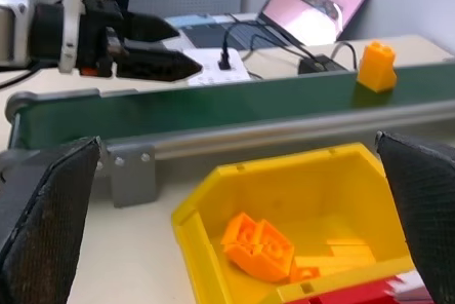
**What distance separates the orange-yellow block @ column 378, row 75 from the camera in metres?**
0.447 metres

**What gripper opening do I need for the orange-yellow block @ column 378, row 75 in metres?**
0.039 metres

